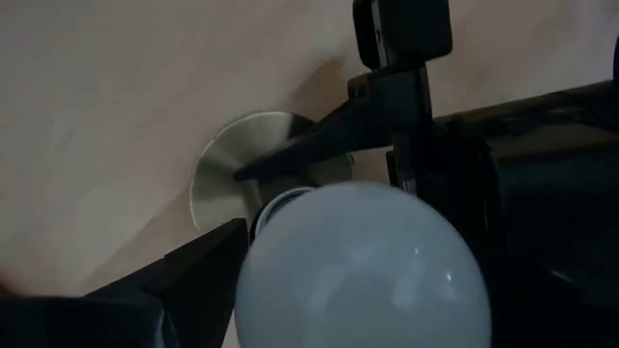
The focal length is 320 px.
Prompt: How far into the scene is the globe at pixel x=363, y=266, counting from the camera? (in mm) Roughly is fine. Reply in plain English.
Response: From the lens, the globe at pixel x=363, y=266 is about 63 mm away.

